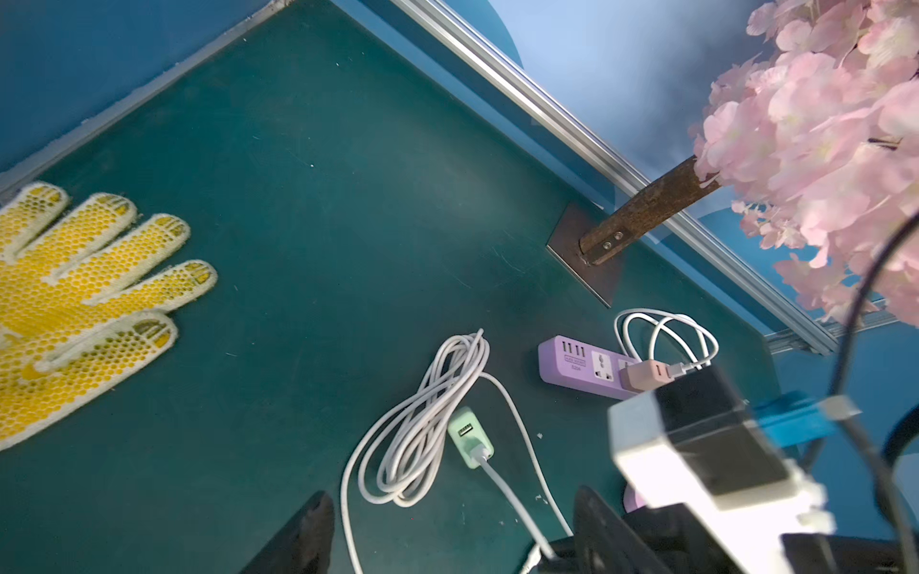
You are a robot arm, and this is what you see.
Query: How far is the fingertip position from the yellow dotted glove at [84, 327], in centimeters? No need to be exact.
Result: Approximately 27 cm
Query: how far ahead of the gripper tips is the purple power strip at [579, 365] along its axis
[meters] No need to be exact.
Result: Approximately 0.25 m
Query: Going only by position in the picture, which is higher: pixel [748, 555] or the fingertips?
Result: The fingertips
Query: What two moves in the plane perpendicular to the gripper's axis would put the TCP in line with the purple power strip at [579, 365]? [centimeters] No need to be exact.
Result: Right: 15 cm and down: 14 cm
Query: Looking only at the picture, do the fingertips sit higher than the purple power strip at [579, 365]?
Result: No
